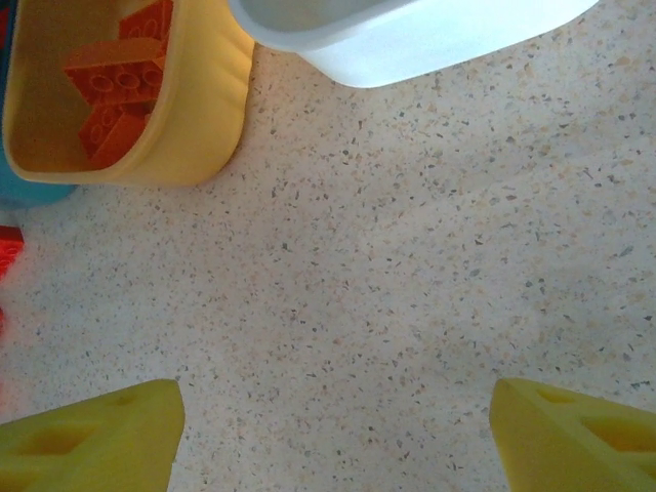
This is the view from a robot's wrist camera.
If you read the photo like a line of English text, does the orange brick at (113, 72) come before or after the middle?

before

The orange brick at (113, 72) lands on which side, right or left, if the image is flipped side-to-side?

right

